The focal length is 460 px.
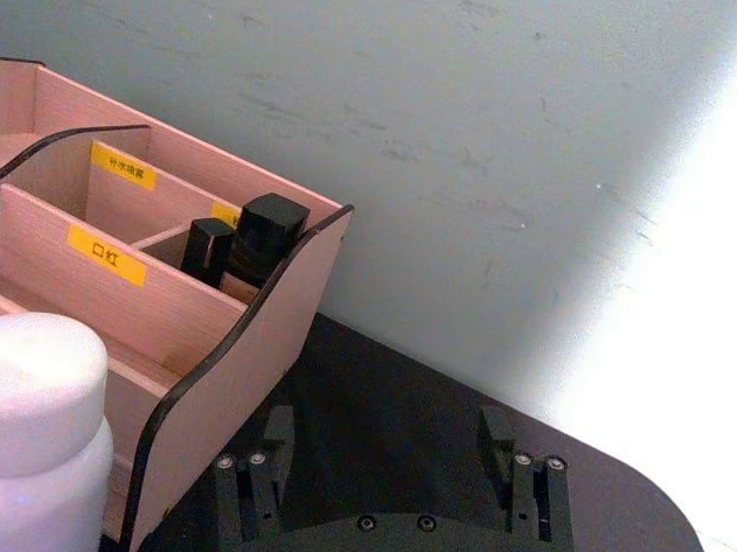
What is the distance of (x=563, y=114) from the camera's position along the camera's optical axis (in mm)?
346

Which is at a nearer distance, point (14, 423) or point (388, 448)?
point (14, 423)

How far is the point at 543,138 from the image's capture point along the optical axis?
0.356 m

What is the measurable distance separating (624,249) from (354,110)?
0.248 metres

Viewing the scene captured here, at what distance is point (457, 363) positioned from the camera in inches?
17.49

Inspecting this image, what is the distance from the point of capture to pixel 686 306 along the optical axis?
0.372m

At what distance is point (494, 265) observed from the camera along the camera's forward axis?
1.317ft

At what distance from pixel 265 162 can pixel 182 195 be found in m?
0.151

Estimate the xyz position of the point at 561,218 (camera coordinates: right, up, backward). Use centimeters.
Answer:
(15.6, 4.6, -37.3)

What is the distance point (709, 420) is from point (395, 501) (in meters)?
0.302

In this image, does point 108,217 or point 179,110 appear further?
point 179,110

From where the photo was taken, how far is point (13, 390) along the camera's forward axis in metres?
0.104

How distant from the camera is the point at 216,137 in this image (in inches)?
16.90

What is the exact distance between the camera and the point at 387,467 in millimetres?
311

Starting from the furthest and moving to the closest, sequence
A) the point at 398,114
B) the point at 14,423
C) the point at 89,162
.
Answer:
1. the point at 398,114
2. the point at 89,162
3. the point at 14,423

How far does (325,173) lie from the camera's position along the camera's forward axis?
413mm

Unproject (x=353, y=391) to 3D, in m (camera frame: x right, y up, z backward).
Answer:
(-0.012, -0.092, -0.364)

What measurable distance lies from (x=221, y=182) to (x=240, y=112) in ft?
0.369

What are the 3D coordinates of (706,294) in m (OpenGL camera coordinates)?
(0.269, -0.015, -0.365)

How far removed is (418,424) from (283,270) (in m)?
0.190

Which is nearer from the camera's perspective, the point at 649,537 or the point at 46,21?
the point at 649,537

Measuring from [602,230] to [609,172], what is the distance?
4.6 cm

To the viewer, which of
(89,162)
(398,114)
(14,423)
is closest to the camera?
(14,423)
